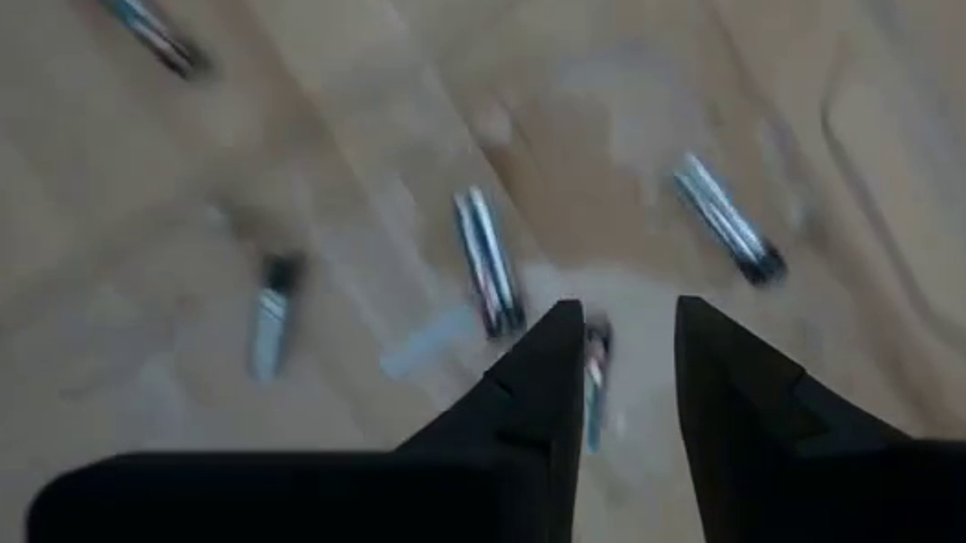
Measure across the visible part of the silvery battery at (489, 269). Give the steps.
Actual span ≈ 5.2 cm
Edges: (466, 191), (509, 333)
Apparent span = √((509 - 466)² + (333 - 191)²) = 148 px
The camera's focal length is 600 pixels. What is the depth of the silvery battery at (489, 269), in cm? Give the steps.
Depth = focal length · actual span / apparent span = 600 · 5.2 / 148 = 21.1 cm
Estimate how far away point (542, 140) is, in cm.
20.1
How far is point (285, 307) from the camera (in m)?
0.205
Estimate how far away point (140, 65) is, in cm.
19.8
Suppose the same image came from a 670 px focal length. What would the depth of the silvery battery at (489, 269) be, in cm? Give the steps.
Depth = focal length · actual span / apparent span = 670 · 5.2 / 148 = 23.5 cm
